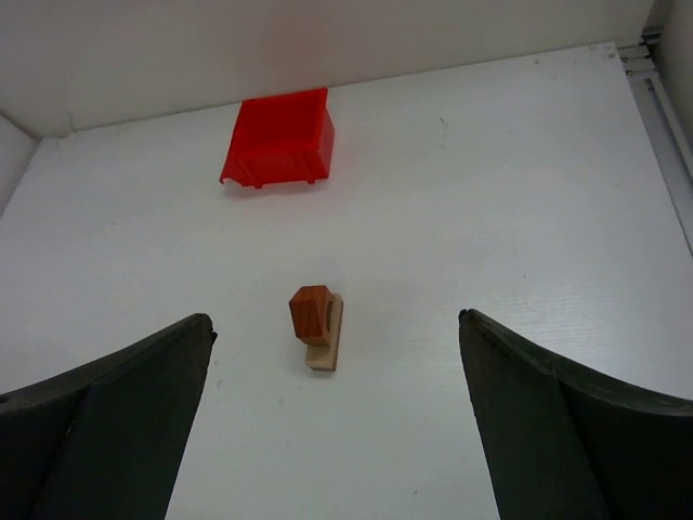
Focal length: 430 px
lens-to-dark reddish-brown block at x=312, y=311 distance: 45.6 cm
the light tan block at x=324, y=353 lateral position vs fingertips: 2.2 cm to the left
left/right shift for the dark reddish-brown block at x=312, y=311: 3.3 cm to the left
